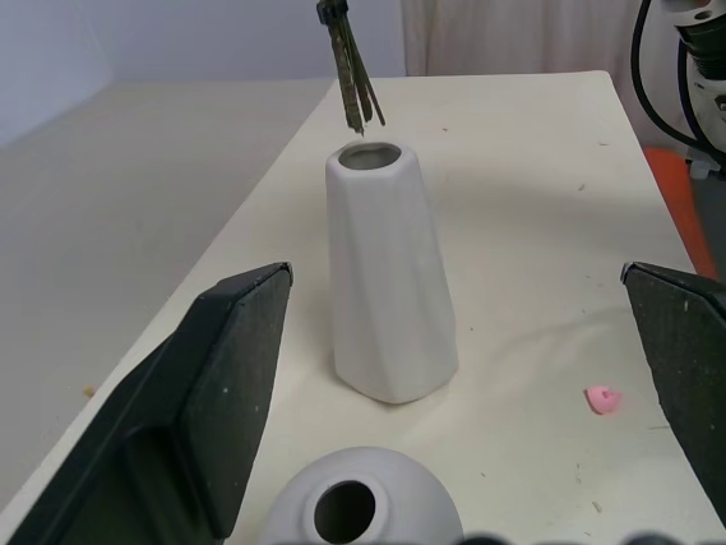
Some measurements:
wondering how long the tall vase near x=392, y=309 is
It measures roughly 14.2 cm.
For a two-finger grasp, how wide is the tall vase near x=392, y=309?
My estimate is 5.7 cm.
So how far away from us is the tall vase near x=392, y=309 in this picture?
Approximately 25.1 cm.
